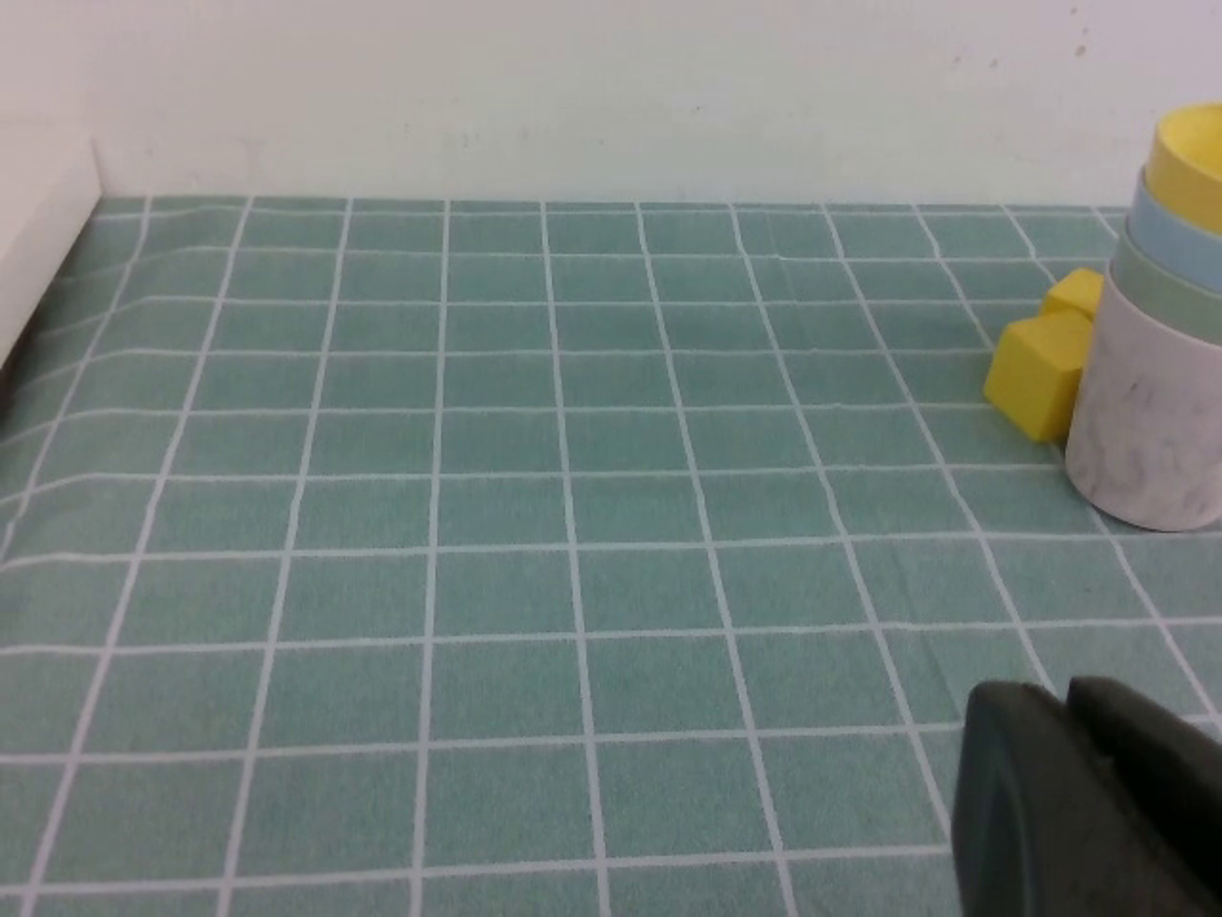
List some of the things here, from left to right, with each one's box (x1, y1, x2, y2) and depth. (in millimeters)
- yellow block: [983, 309, 1092, 441]; 465 mm
- yellow block: [1041, 267, 1104, 321]; 494 mm
- stacked cups: [1065, 105, 1222, 531]; 411 mm

